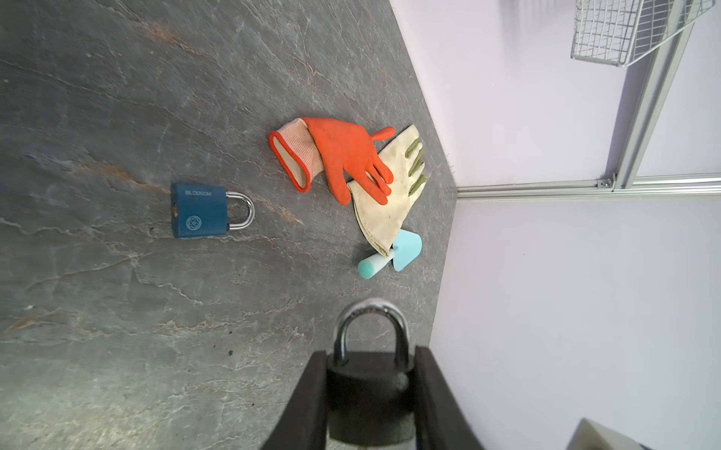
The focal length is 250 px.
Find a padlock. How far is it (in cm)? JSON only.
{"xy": [199, 203], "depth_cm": 19.2}
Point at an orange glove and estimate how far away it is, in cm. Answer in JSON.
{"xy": [336, 139], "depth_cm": 29.3}
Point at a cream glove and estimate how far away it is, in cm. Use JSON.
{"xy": [381, 219], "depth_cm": 41.8}
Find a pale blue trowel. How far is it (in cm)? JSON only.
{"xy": [404, 252], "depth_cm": 47.5}
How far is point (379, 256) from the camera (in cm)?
38.9
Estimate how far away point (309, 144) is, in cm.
27.5
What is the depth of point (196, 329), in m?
0.205
